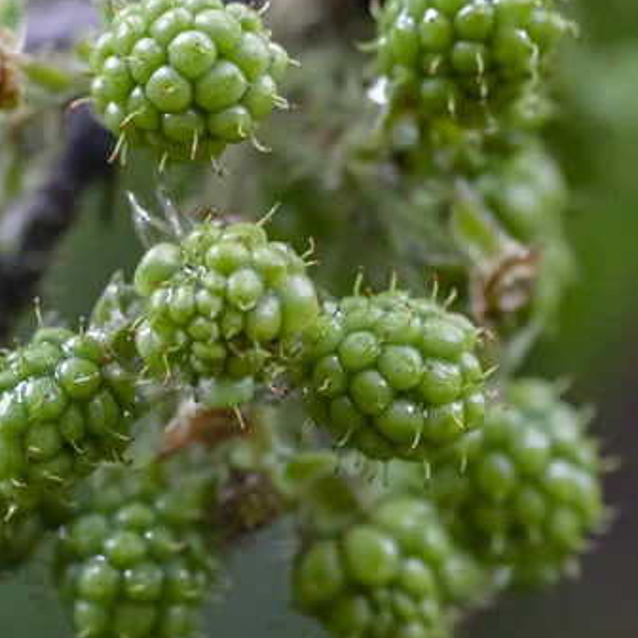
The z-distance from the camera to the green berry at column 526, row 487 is 0.16 m.
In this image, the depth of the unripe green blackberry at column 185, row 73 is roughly 0.14 m.
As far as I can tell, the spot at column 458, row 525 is 0.16 m from the camera.
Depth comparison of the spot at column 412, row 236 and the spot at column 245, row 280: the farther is the spot at column 412, row 236.
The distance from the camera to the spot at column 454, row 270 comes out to 0.16 m.
